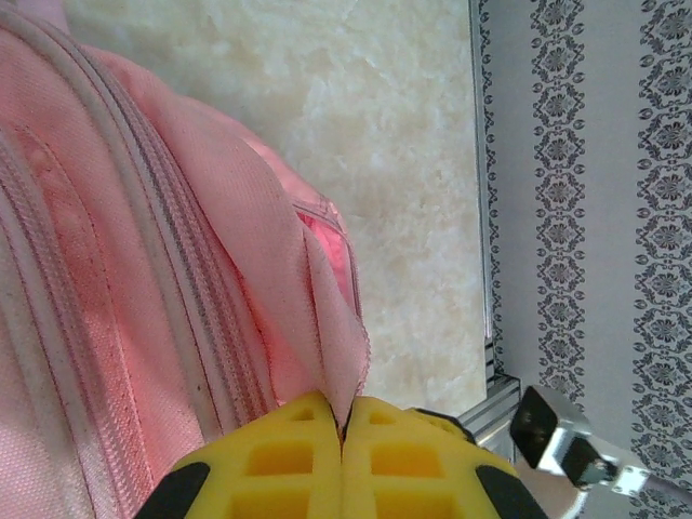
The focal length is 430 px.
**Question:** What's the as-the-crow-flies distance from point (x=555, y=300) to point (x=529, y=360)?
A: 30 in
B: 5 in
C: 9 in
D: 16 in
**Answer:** B: 5 in

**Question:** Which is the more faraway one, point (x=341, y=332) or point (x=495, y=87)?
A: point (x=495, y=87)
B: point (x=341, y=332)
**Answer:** A: point (x=495, y=87)

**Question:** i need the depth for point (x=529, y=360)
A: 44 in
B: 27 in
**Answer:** B: 27 in

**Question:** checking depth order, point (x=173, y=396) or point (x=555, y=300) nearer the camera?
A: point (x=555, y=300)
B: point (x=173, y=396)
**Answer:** B: point (x=173, y=396)

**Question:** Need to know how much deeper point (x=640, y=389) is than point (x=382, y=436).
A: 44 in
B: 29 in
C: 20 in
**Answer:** C: 20 in

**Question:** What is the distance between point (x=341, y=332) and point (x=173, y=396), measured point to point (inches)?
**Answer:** 2 in

